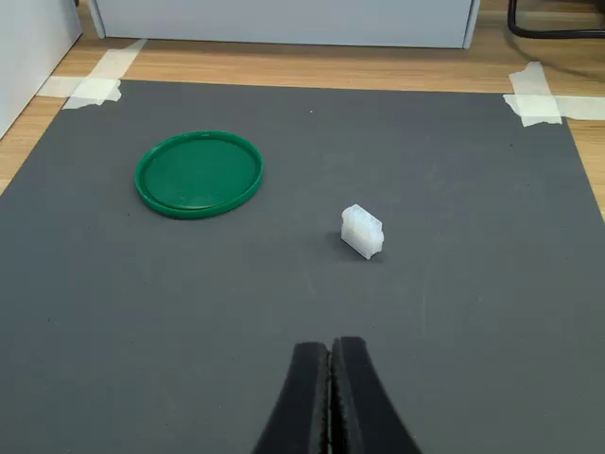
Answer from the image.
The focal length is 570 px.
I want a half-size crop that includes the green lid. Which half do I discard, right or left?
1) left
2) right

2)

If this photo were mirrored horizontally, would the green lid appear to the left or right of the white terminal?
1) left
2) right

2)

